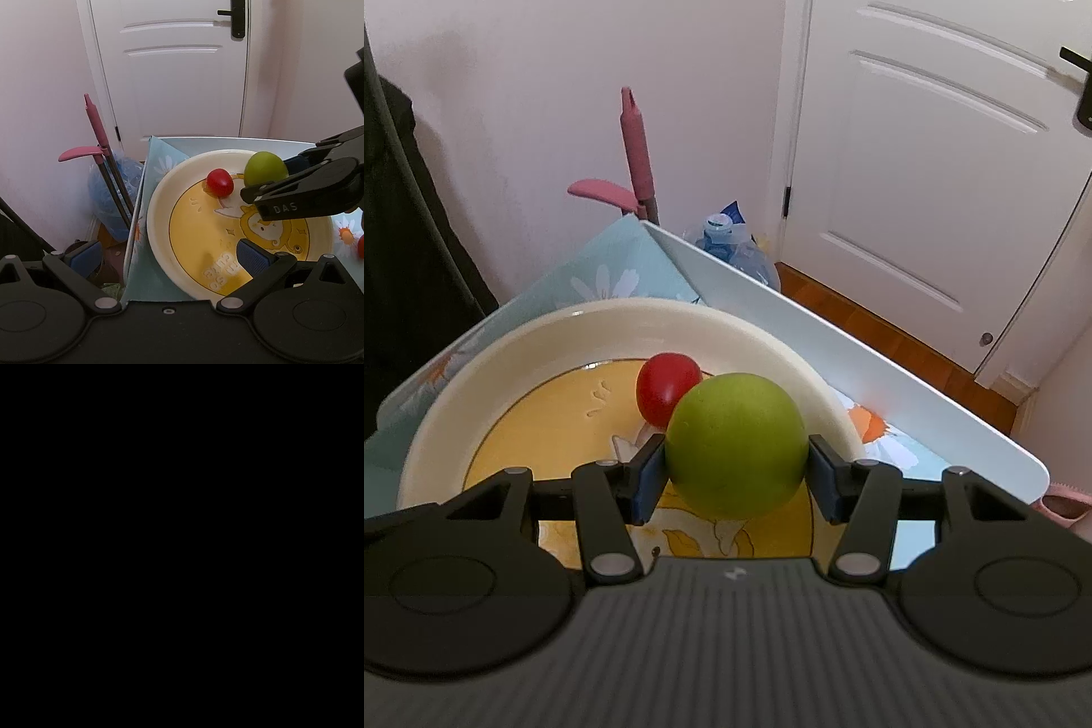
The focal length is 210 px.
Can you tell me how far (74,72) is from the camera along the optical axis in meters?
0.813

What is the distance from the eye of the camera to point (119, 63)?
37.91 inches

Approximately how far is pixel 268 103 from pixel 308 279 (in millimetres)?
1234

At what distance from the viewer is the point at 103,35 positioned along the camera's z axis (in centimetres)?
84.2

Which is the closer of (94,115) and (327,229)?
(327,229)

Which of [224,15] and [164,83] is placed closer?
[224,15]

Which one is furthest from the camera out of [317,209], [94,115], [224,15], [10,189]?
[224,15]

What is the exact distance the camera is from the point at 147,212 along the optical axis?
0.204m

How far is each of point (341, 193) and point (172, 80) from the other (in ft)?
3.597

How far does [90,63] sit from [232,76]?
752mm

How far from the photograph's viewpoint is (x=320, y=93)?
62.9 cm

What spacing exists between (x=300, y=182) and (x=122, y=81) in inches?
44.48

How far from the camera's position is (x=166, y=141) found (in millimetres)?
286

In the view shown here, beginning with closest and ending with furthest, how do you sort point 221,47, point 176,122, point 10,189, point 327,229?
point 327,229
point 10,189
point 221,47
point 176,122

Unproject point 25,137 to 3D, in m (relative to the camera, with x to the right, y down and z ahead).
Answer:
(-0.502, -0.150, 0.543)

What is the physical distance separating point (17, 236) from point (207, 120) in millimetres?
1109

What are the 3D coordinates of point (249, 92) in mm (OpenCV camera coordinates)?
(376, -495, 1065)

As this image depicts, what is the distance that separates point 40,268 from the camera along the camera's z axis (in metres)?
0.076

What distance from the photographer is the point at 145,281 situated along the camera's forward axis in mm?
176

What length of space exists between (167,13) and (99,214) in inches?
39.46

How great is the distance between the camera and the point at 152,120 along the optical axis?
1.227 meters

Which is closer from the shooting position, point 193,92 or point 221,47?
point 221,47

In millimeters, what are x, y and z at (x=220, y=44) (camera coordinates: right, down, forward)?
(199, -681, 883)
